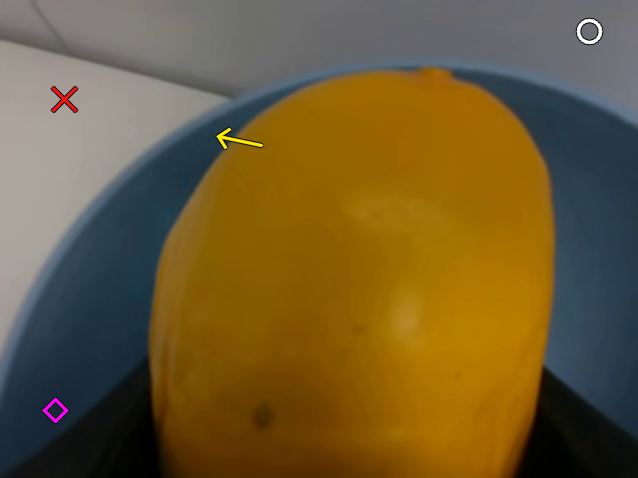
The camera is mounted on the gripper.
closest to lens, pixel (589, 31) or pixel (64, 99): Pixel (589, 31)
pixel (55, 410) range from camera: 18.2 cm
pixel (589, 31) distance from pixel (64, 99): 24.4 cm
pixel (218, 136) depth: 17.9 cm
